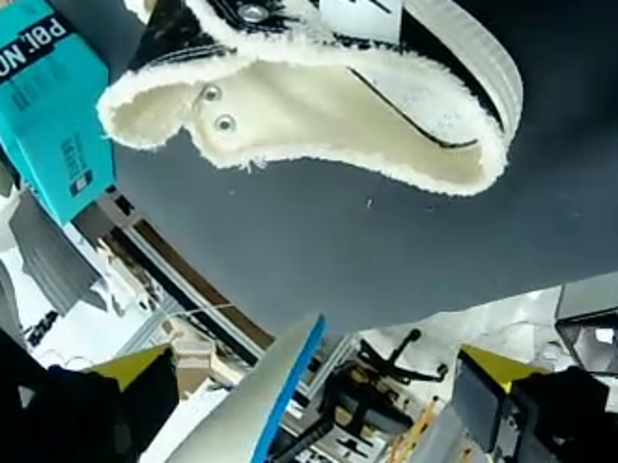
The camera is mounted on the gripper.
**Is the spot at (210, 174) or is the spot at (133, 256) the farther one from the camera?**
The spot at (133, 256)

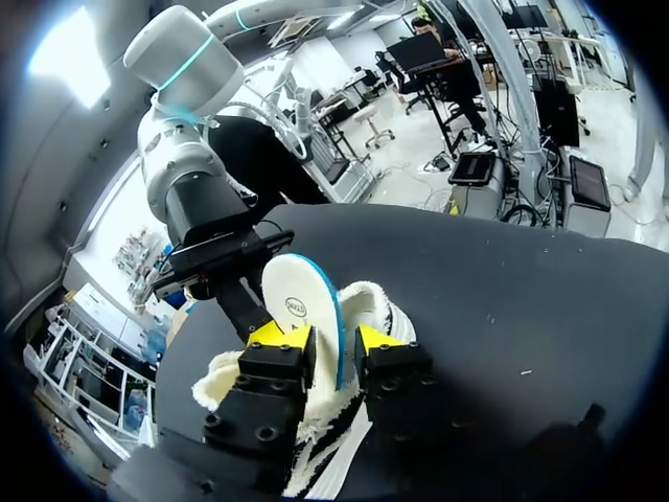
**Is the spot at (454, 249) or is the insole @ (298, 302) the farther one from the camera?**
The spot at (454, 249)

